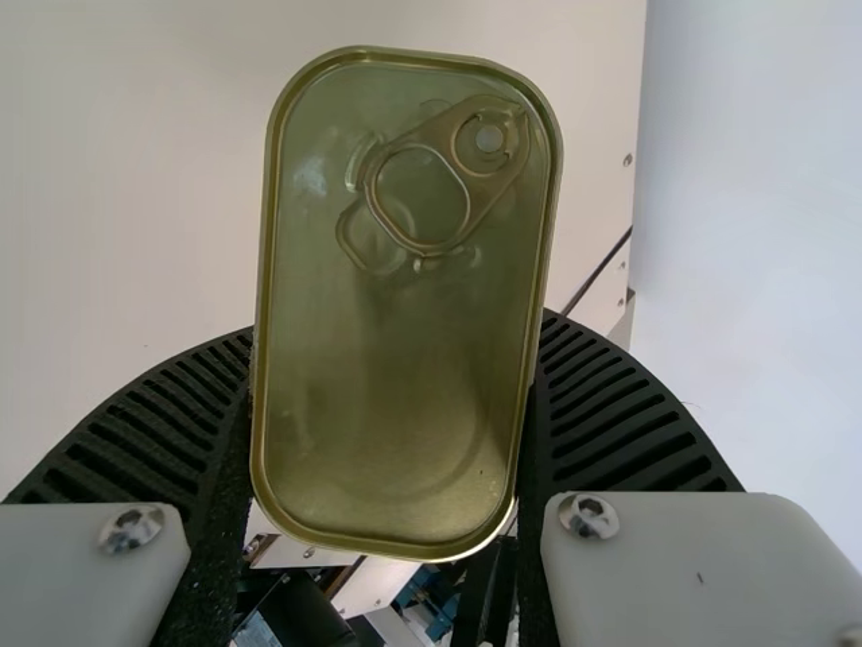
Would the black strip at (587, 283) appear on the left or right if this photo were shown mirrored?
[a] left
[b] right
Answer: a
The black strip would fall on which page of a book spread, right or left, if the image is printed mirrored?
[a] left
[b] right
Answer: a
